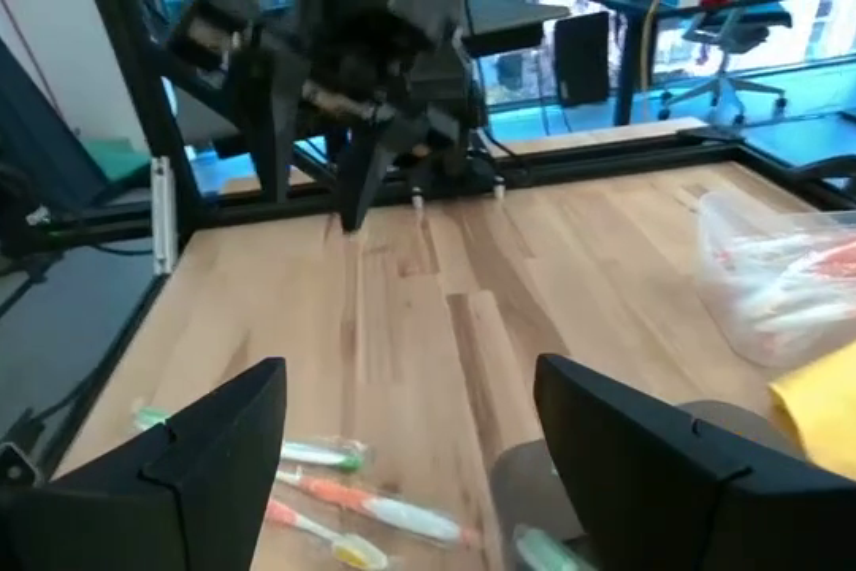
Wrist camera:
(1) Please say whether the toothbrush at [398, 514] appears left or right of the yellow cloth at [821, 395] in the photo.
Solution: Left.
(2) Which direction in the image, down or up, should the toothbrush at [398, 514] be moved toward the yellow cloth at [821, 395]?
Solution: Up.
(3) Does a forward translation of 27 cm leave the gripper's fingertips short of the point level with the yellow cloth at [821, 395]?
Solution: No.
